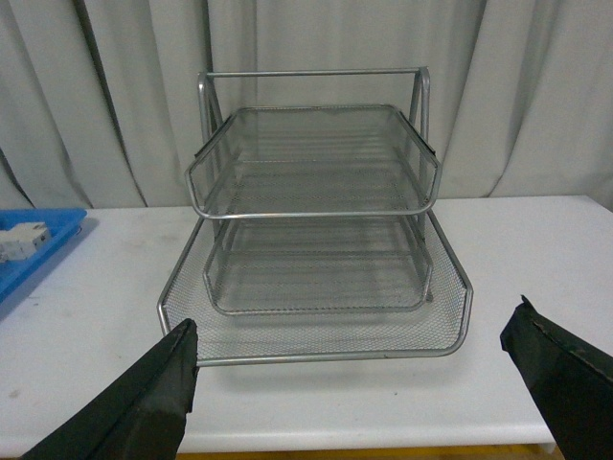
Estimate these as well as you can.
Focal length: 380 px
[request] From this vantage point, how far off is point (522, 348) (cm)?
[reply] 9.4 cm
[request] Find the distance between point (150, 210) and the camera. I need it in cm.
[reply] 72.5 cm
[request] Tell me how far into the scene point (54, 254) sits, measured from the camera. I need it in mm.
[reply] 607 mm
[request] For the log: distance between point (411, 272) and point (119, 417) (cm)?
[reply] 48.1 cm
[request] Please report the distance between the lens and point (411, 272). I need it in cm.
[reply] 51.4 cm
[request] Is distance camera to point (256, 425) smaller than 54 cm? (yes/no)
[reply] yes
